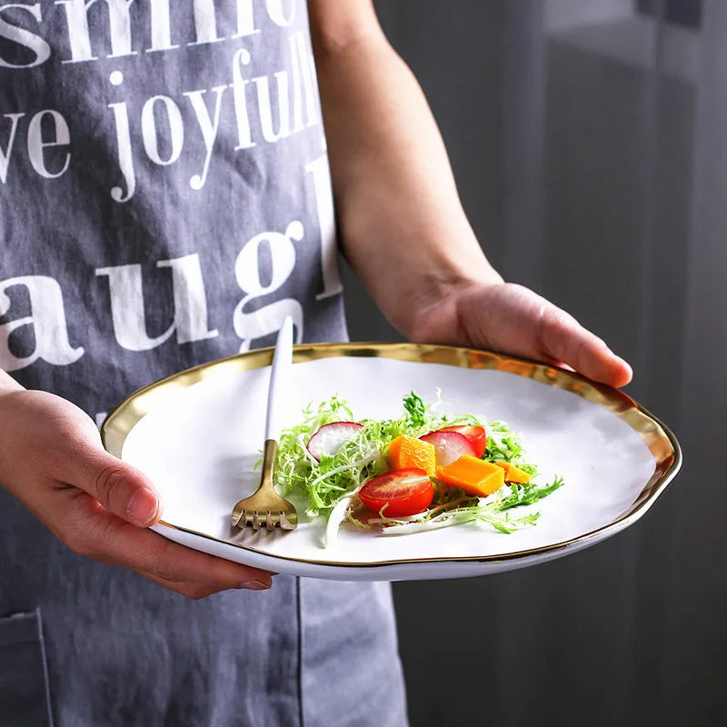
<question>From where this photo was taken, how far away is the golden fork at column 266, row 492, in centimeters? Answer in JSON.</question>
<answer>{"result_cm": 66.4}</answer>
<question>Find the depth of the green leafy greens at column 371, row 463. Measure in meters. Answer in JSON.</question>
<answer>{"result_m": 0.710}</answer>
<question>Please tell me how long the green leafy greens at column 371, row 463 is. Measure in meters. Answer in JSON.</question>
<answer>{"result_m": 0.133}</answer>
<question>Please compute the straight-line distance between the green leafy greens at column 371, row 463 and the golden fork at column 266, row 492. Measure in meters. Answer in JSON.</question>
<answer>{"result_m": 0.067}</answer>
